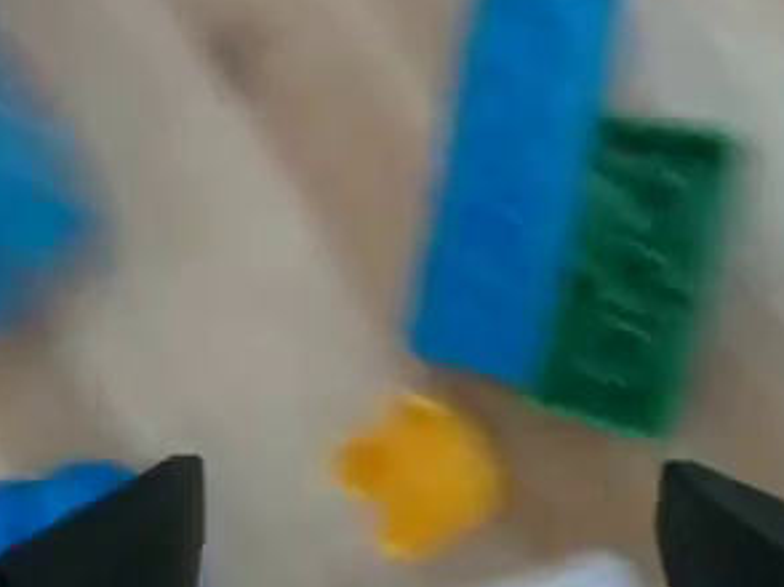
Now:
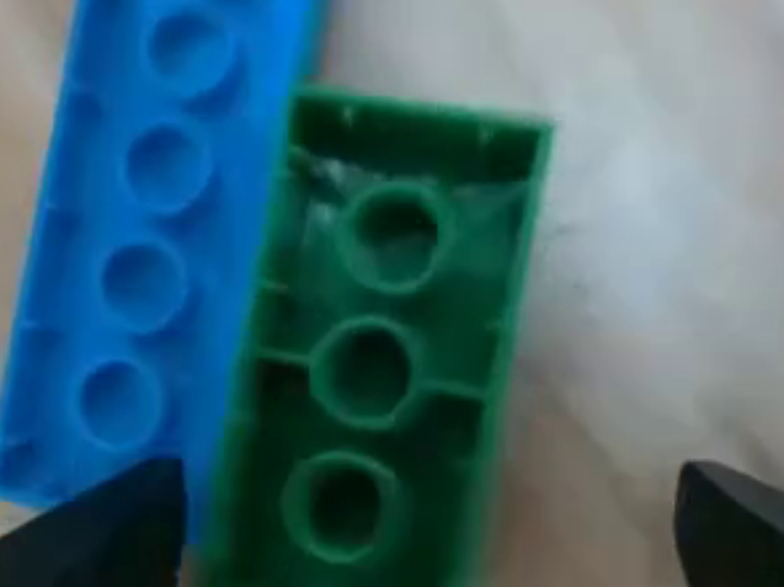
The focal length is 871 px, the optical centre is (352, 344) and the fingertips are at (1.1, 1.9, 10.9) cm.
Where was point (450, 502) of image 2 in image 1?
[671, 343]
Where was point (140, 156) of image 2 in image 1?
[494, 148]
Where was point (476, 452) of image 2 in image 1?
[690, 316]
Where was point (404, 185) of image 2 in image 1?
[652, 167]
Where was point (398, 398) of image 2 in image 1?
[649, 293]
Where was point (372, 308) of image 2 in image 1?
[633, 238]
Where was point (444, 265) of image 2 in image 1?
[680, 218]
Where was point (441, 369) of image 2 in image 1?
[674, 276]
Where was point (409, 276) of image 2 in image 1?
[656, 219]
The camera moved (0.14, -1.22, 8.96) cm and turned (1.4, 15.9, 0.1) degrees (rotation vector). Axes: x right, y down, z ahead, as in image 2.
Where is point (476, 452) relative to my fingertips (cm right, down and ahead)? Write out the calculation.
Same point in image 1: (690, 316)
Lens distortion: small
With the camera's turn undone = (690, 316) rotated by (-1.4, -15.9, -0.1) degrees = (433, 338)
Parallax in y = 338 - 452 = -114 px
Pixels from centre = 338 - 344 = -6 px
Depth = (focal length * move down - pixels from centre * move ahead) / parallax = (871 * (-1.22) - (-6) * 8.96) / (-114) = (-1062.62 - (-53.76)) / (-114) = -1008.86 / (-114) = 8.8 cm
Right of the camera = (x - centre x) * depth / focal length = (476 - 352) * 8.8 / 871 = 1.3 cm
Down from the camera = (y - centre y) * depth / focal length = (452 - 344) * 8.8 / 871 = 1.1 cm
Offset = (right, down, depth) - fingertips = (1.3, 1.1, 8.8) - (1.1, 1.9, 10.9) = (0.2, -0.8, -2.1) cm
Is that point where the fingertips would close? maybe
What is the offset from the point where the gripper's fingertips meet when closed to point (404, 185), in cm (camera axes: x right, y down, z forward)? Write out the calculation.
Same point in image 1: (652, 167)
Lens distortion: small, but there's too little parallax to triangulate reliably
Depth ~ 9.7 cm
Right of the camera = (x - centre x) * depth / focal length = (404 - 352) * 9.7 / 871 = 0.6 cm
Down from the camera = (y - centre y) * depth / focal length = (185 - 344) * 9.7 / 871 = -1.8 cm
Offset = (right, down, depth) - fingertips = (0.6, -1.8, 9.7) - (1.1, 1.9, 10.9) = (-0.5, -3.7, -1.2) cm
Is that point where the fingertips would close? no
